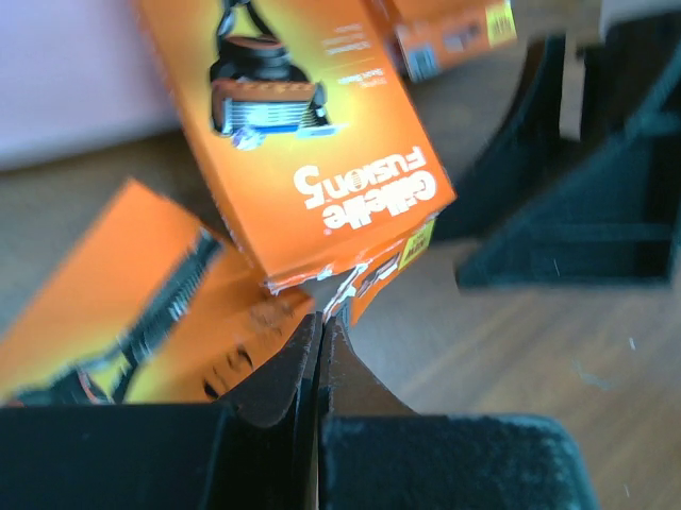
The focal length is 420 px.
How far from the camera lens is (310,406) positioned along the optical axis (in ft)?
0.265

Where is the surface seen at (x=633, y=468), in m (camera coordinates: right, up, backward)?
(0.222, -0.162, -0.318)

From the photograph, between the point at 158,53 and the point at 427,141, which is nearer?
the point at 158,53

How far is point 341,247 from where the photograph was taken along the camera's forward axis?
0.161 metres

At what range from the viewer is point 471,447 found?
32mm

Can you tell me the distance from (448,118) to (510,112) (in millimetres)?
72

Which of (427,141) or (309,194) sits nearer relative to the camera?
(309,194)

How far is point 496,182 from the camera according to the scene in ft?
0.719

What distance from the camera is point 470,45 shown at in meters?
0.247

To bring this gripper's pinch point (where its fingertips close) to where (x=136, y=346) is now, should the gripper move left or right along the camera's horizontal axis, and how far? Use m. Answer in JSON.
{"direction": "left", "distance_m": 0.079}

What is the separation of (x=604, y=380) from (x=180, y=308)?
0.313 metres

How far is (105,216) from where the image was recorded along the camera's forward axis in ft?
0.562

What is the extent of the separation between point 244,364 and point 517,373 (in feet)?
0.627

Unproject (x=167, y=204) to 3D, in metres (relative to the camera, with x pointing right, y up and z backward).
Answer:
(-0.079, 0.024, -0.181)

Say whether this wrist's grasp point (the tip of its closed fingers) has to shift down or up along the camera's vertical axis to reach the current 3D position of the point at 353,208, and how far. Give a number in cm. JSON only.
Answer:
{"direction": "up", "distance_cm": 4.4}

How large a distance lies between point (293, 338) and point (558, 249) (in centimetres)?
11.4

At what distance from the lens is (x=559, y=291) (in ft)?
1.011

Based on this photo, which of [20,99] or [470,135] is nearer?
[20,99]

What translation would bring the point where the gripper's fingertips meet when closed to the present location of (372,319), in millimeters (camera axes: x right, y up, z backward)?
(23, -11, -95)

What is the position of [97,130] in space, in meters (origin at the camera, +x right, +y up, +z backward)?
(-0.105, 0.054, -0.172)

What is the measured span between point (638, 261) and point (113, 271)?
8.37 inches

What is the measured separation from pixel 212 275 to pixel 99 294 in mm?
45

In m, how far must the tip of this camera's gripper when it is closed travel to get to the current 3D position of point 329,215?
0.044

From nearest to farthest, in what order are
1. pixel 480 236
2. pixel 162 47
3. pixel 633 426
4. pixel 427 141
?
1. pixel 162 47
2. pixel 427 141
3. pixel 480 236
4. pixel 633 426

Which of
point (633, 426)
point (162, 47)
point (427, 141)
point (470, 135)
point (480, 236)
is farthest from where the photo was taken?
point (633, 426)

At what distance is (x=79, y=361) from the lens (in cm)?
16.2

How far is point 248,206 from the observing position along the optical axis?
0.152 meters
